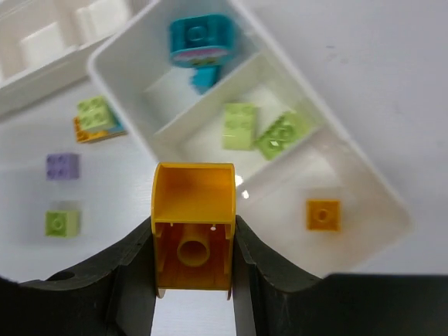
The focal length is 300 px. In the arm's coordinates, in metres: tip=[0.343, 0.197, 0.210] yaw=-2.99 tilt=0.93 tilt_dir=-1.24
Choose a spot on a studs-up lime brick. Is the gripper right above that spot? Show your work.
Studs-up lime brick: pixel (239, 129)
Where the gripper would land: (195, 222)
Offset right in the image ~ -0.001 m
Offset up in the image ~ 0.082 m
Image right, in the arm's axes = (cos(yaw), sin(yaw)) = (cos(-2.99), sin(-2.99)) = (-0.989, -0.151)
Image up, in the arm's axes = (-sin(yaw), cos(yaw)) = (0.151, -0.989)
Move = offset right * image right + offset up * image up = -0.001 * (-0.989, -0.151) + 0.082 * (0.151, -0.989) = (0.013, -0.081) m
Target = tip + move = (0.343, 0.197) + (0.013, -0.081) = (0.356, 0.116) m
Length of the move = sqrt(0.013**2 + (-0.081)**2) = 0.082 m
Lined up (within 0.02 m)? 0.082 >= 0.02, so no
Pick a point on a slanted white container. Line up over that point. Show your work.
Slanted white container: pixel (175, 123)
Where the gripper would land: (195, 222)
Offset right in the image ~ -0.058 m
Offset up in the image ~ 0.083 m
Image right, in the arm's axes = (cos(yaw), sin(yaw)) = (cos(-2.99), sin(-2.99)) = (-0.989, -0.151)
Image up, in the arm's axes = (-sin(yaw), cos(yaw)) = (0.151, -0.989)
Move = offset right * image right + offset up * image up = -0.058 * (-0.989, -0.151) + 0.083 * (0.151, -0.989) = (0.070, -0.073) m
Target = tip + move = (0.343, 0.197) + (0.070, -0.073) = (0.413, 0.124) m
Length of the move = sqrt(0.070**2 + (-0.073)**2) = 0.101 m
Lined up already (within 0.02 m)? 0.101 >= 0.02, so no
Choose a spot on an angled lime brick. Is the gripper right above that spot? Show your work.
Angled lime brick: pixel (95, 113)
Where the gripper would land: (195, 222)
Offset right in the image ~ -0.145 m
Offset up in the image ~ 0.096 m
Image right, in the arm's axes = (cos(yaw), sin(yaw)) = (cos(-2.99), sin(-2.99)) = (-0.989, -0.151)
Image up, in the arm's axes = (-sin(yaw), cos(yaw)) = (0.151, -0.989)
Move = offset right * image right + offset up * image up = -0.145 * (-0.989, -0.151) + 0.096 * (0.151, -0.989) = (0.158, -0.073) m
Target = tip + move = (0.343, 0.197) + (0.158, -0.073) = (0.501, 0.124) m
Length of the move = sqrt(0.158**2 + (-0.073)**2) = 0.174 m
Lined up (within 0.02 m)? 0.174 >= 0.02, so no
